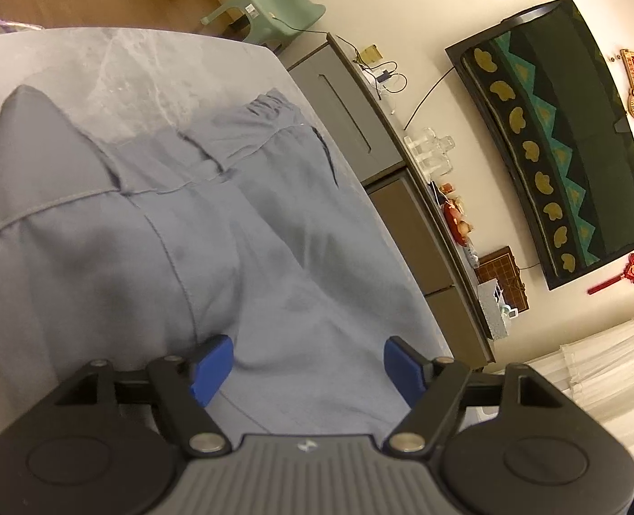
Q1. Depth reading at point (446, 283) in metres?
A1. 1.50

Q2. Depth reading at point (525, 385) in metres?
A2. 0.07

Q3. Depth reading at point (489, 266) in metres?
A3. 1.72

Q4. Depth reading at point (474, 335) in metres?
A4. 1.57

